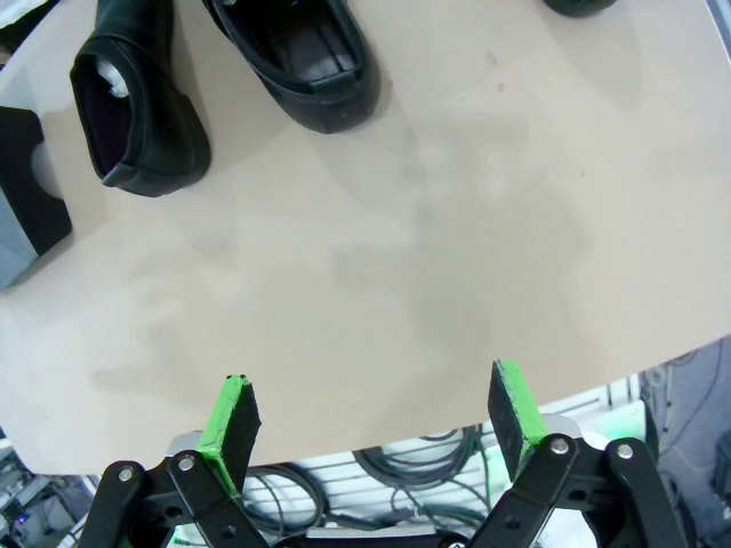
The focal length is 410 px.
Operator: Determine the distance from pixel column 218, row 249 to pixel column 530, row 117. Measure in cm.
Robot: About 27.8 cm, straight-line.
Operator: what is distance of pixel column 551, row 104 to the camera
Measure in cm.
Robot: 26.5 cm, roughly.
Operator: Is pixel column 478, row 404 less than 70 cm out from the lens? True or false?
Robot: True.
